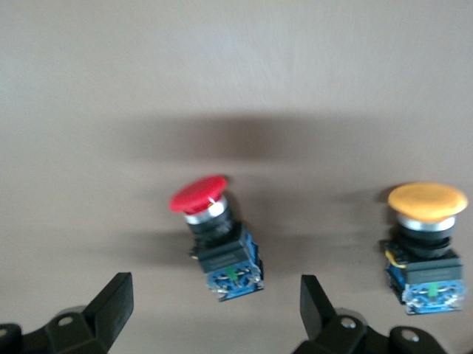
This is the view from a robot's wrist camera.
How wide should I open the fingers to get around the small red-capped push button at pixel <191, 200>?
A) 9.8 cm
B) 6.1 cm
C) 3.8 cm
C

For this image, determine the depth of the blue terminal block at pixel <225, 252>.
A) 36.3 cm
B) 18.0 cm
B

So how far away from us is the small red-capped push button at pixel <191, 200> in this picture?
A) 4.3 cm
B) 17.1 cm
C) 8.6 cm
B

